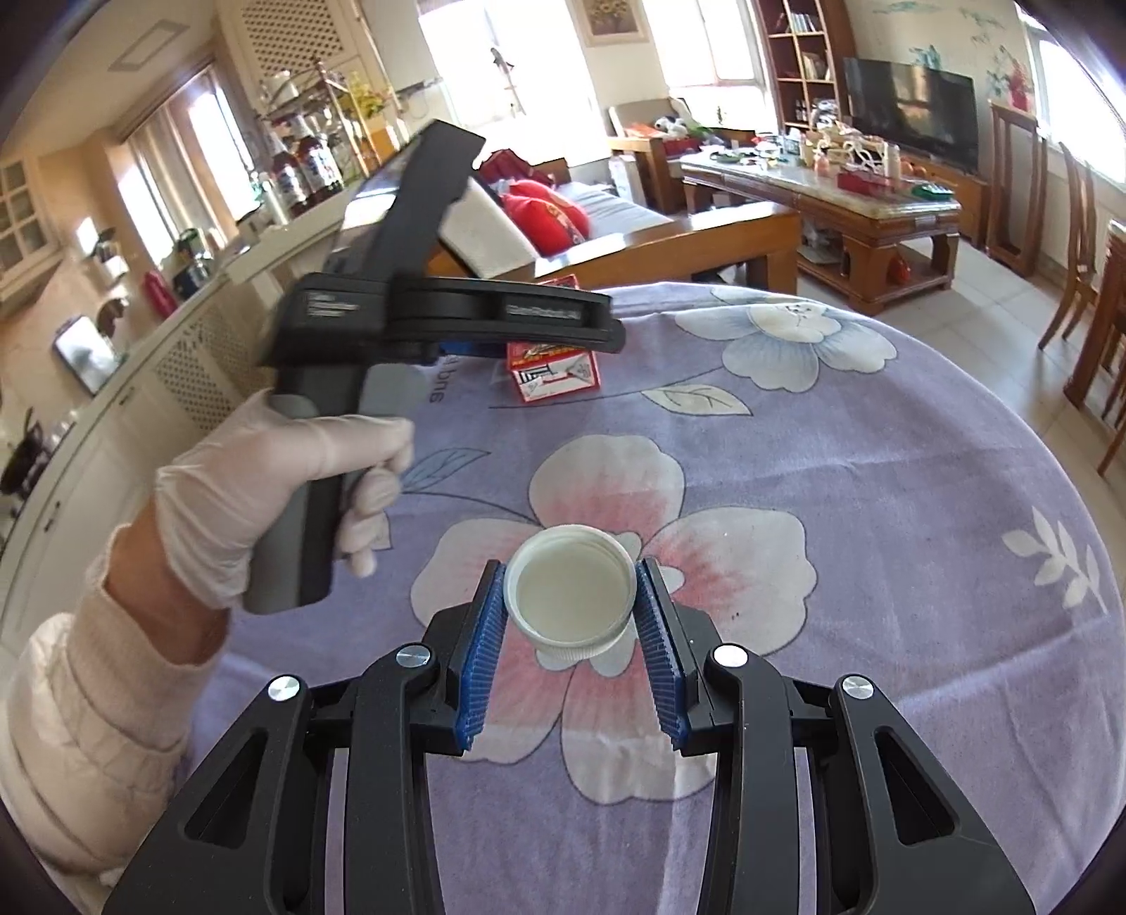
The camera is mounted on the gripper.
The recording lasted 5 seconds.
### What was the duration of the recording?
5 seconds

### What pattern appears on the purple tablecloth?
Large flowers and leaves

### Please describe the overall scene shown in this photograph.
The photograph shows a bright home interior in which a black gripper holds a round white cap above a cloth-covered table. On the left, a gloved hand holds another dark gripping device. The background contains wooden furniture, a sofa with red cushions, a cluttered coffee table and a kitchen counter.

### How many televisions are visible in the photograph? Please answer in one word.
One

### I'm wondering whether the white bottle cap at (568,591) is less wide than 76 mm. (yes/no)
yes

